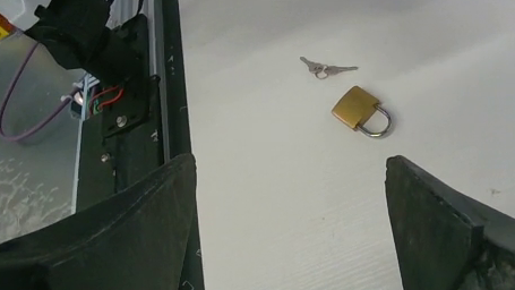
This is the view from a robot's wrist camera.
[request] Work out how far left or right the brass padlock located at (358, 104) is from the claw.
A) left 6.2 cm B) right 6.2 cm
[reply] B) right 6.2 cm
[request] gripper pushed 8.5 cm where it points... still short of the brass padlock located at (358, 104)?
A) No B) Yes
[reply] B) Yes
